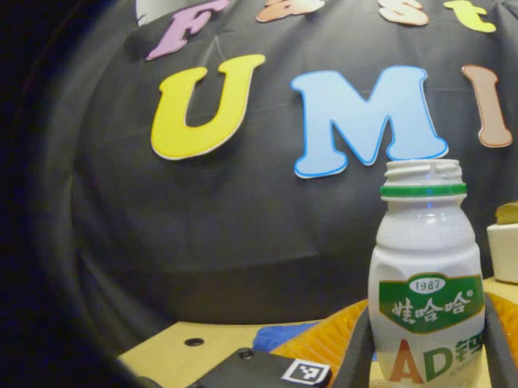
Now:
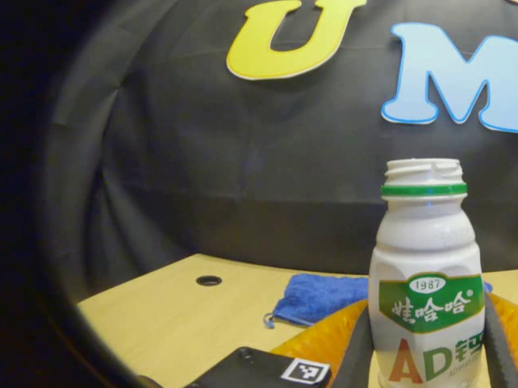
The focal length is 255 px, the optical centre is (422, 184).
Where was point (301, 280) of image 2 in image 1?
[266, 332]
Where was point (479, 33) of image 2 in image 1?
[377, 68]
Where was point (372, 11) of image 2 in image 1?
[272, 67]
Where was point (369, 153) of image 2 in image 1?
[293, 212]
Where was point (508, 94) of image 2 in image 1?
[413, 124]
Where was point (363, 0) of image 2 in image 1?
[262, 58]
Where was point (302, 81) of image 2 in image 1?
[219, 154]
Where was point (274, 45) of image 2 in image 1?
[189, 120]
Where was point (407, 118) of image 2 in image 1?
[319, 172]
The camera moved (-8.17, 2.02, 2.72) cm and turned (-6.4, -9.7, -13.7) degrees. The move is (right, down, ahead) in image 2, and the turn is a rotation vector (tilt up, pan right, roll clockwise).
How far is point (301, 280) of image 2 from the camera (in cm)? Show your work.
Match in image 1: (266, 332)
Lens distortion: too large to triangulate
Estimated depth ≈ 37.0 cm
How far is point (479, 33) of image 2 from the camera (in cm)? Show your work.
Match in image 1: (377, 68)
Lens distortion: too large to triangulate
Estimated depth ≈ 54.5 cm
